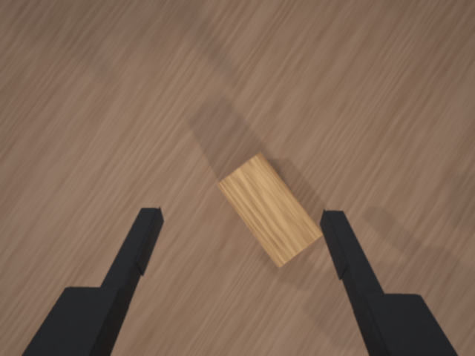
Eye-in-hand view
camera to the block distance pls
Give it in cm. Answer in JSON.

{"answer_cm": 15.7}

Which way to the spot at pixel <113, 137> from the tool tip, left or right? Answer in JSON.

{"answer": "left"}

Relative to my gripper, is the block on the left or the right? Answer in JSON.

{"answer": "right"}

